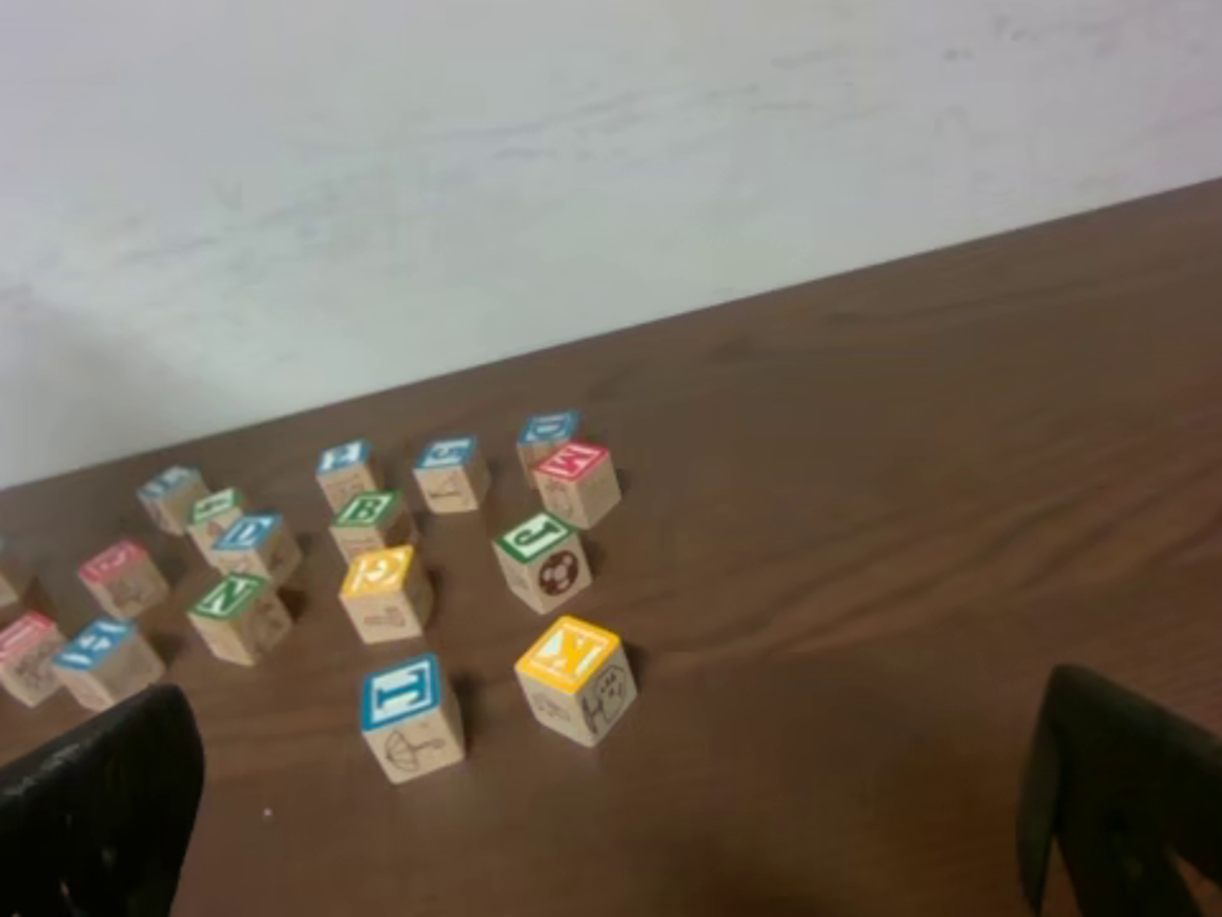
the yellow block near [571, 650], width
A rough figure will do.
3 cm
